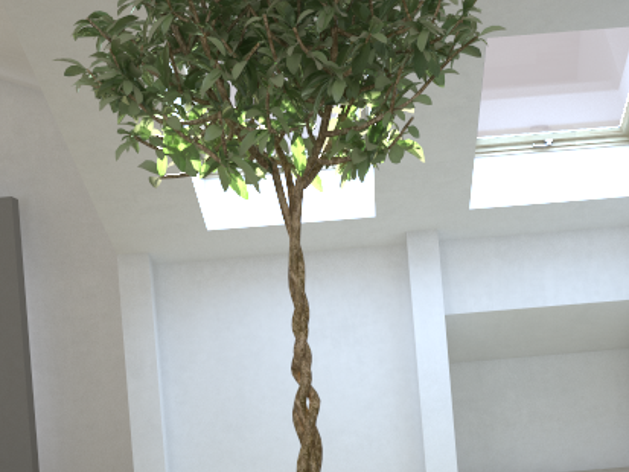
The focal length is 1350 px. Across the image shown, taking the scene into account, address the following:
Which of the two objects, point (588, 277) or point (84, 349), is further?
point (84, 349)

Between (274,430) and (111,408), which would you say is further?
(111,408)

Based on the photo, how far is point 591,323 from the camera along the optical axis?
29.8ft

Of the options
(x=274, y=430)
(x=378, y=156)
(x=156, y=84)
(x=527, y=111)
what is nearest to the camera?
(x=378, y=156)

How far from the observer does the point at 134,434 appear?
8.60 m

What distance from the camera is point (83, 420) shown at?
962 centimetres

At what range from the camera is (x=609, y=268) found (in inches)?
345

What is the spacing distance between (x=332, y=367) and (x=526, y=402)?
5.33 ft

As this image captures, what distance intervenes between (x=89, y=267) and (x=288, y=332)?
176 centimetres

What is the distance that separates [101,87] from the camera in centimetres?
248

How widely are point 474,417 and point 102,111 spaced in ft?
12.4

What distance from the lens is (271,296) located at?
8.81m

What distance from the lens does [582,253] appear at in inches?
345

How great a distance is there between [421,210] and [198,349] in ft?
5.64

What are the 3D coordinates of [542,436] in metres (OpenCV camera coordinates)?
(1.63, 1.43, 9.51)

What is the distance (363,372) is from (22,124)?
3117 millimetres

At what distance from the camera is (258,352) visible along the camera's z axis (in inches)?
346

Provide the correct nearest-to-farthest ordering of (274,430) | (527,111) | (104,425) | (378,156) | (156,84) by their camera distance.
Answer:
(378,156) → (156,84) → (527,111) → (274,430) → (104,425)

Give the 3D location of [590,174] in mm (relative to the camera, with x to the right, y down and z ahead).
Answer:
(1723, -383, 8419)

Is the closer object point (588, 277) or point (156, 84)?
point (156, 84)

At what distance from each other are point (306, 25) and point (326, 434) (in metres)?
6.35

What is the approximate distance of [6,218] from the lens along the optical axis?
31.0 ft

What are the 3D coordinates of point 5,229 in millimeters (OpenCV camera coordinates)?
(-2125, -40, 9444)
